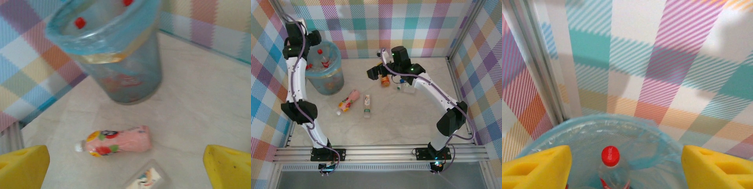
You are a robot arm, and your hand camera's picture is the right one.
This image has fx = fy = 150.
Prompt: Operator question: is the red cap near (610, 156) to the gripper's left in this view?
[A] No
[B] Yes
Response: [B]

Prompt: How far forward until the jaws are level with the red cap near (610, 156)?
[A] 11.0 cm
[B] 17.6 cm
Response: [A]

